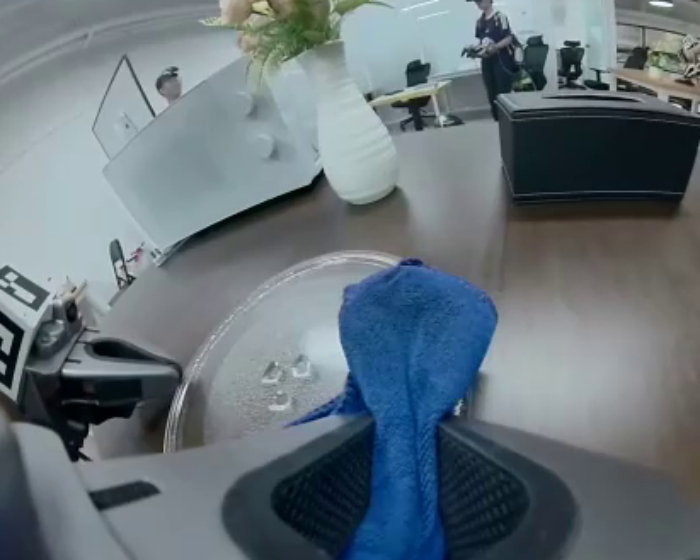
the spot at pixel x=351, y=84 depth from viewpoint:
27.2 centimeters
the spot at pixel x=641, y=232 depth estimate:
13.8 centimeters
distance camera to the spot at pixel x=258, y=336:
22.9 centimeters
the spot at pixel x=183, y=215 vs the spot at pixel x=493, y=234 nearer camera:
the spot at pixel x=493, y=234
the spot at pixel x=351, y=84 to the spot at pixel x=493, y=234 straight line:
24.4 centimeters
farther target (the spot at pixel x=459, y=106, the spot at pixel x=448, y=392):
the spot at pixel x=459, y=106
